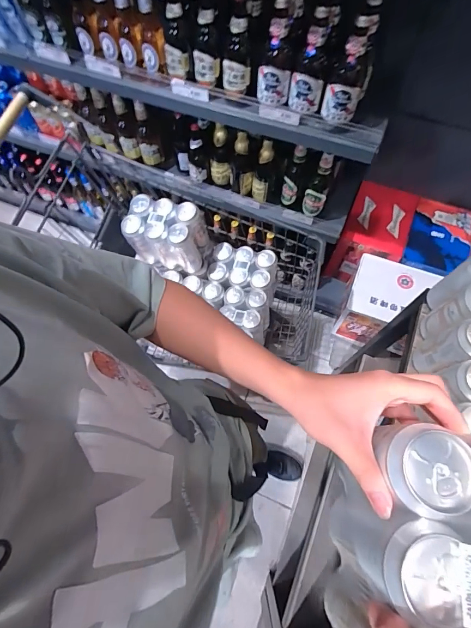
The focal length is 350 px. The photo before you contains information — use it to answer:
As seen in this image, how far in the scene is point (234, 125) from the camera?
0.926m

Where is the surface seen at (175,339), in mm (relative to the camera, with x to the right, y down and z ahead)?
(-70, 30, 402)

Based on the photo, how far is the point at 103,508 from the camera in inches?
8.56

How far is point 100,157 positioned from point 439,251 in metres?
1.216

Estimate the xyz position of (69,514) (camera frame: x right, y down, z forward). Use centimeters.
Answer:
(-9.4, 11.4, 19.8)

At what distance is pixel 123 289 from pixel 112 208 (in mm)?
740

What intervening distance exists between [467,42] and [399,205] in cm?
52.3

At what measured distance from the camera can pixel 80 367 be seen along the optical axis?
249 millimetres

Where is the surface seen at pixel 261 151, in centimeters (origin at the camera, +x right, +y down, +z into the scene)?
(7.8, -47.9, 102.4)

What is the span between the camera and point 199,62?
0.830 meters

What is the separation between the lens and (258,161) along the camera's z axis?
107.0 centimetres

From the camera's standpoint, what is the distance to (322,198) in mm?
1088

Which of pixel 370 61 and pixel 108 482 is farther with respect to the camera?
pixel 370 61

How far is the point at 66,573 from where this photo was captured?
18.4 cm

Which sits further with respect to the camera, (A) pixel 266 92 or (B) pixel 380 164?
(B) pixel 380 164

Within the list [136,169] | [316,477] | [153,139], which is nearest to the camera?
[136,169]

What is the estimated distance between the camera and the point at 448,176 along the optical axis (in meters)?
1.310

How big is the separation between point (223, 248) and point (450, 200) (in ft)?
3.239

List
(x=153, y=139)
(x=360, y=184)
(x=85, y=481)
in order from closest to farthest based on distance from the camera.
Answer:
(x=85, y=481), (x=153, y=139), (x=360, y=184)

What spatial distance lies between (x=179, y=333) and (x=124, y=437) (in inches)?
6.07

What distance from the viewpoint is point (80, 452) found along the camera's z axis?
22.1cm

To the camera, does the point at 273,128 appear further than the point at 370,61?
Yes

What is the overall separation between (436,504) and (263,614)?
51.65 inches
